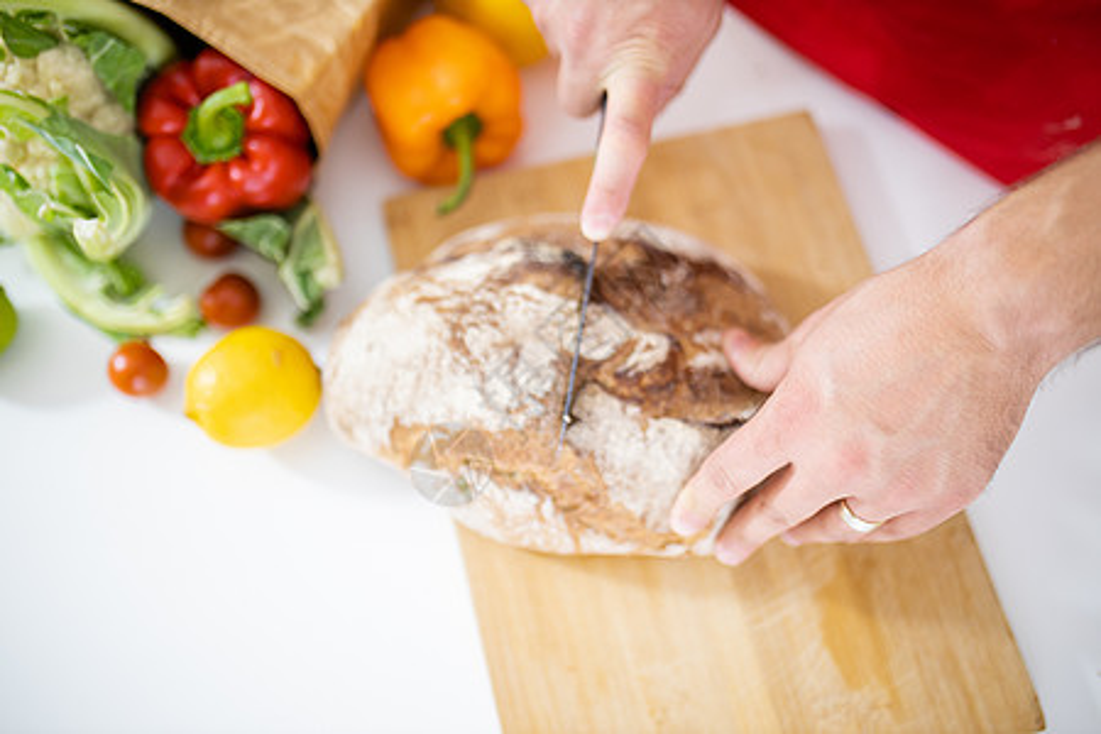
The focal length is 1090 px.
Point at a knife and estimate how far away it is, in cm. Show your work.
Location: (581, 316)
Edges: (556, 456), (605, 94)
Size in pixels = √((605 - 556)² + (456 - 94)²) = 365 px
Physical size ≈ 18.6 cm
Distance = focal length · physical size / size in pixels = 1090 · 18.6 / 365 = 55.5 cm
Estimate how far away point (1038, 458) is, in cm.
64.7
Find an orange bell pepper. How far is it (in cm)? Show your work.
Location: (444, 103)
Edges: (422, 18), (468, 192)
Size in pixels = √((468 - 422)² + (192 - 18)²) = 180 px
Physical size ≈ 10.8 cm
Distance = focal length · physical size / size in pixels = 1090 · 10.8 / 180 = 65.4 cm
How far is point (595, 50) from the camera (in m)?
0.58
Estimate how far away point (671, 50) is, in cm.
58.2
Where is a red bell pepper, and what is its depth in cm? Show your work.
Location: (223, 140)
Edges: (145, 89), (302, 194)
Size in pixels = √((302 - 145)² + (194 - 89)²) = 189 px
Physical size ≈ 10.8 cm
Distance = focal length · physical size / size in pixels = 1090 · 10.8 / 189 = 62.3 cm
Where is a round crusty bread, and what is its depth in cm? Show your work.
Location: (515, 368)
Edges: (324, 378), (759, 397)
Size in pixels = √((759 - 324)² + (397 - 378)²) = 435 px
Physical size ≈ 22.8 cm
Distance = focal length · physical size / size in pixels = 1090 · 22.8 / 435 = 57.1 cm
